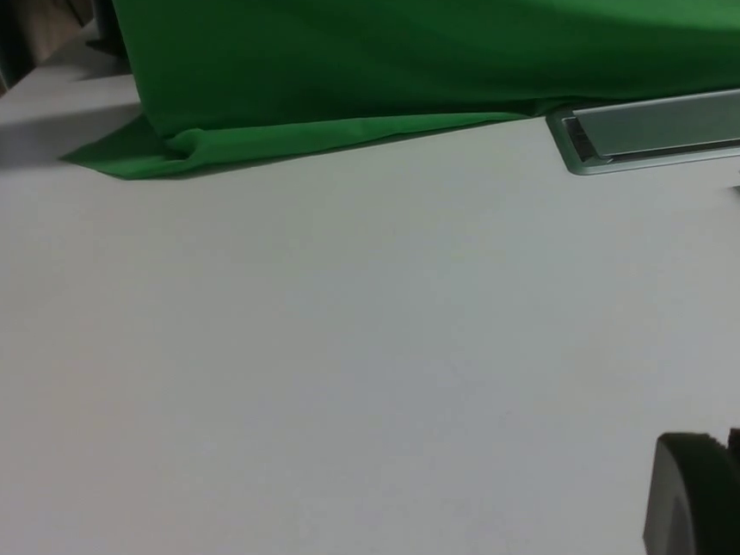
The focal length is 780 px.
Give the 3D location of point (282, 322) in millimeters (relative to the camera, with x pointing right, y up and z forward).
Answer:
(-46, -24, 414)

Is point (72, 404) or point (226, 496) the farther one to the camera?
point (72, 404)

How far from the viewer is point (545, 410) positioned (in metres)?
0.323

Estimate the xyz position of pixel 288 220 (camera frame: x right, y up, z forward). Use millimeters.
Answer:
(-53, 37, 512)

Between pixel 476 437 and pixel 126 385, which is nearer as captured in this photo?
pixel 476 437

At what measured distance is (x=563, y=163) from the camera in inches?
20.22

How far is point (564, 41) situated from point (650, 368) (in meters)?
0.310

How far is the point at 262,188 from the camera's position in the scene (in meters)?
0.560

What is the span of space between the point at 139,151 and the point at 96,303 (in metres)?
0.216

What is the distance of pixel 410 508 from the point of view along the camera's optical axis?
29.3cm

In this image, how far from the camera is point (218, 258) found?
0.484m

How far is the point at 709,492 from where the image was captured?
0.094 meters

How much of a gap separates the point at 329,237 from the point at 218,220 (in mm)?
89

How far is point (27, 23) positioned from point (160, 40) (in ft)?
1.360

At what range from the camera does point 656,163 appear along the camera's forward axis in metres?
0.490

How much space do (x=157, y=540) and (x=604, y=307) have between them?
0.226 meters

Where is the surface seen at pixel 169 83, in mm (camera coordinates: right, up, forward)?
(-146, 143, 588)

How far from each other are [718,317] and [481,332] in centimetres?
11.1

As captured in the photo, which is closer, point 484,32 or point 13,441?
point 13,441

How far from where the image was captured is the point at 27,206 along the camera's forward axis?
1.984 ft

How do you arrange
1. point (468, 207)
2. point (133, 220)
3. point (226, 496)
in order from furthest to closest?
point (133, 220), point (468, 207), point (226, 496)

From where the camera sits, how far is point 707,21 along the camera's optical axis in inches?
21.73

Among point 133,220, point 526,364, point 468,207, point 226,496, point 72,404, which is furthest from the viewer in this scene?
point 133,220
